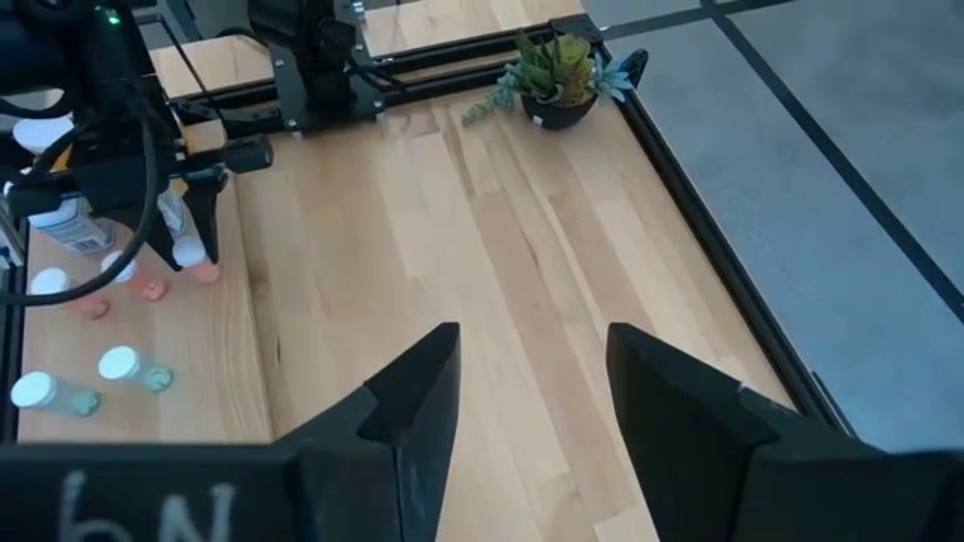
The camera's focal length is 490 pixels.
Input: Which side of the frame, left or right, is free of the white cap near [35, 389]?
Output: Right
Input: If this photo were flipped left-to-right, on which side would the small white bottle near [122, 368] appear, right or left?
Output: Right
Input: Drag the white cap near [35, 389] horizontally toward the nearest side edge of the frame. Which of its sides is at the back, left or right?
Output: Right
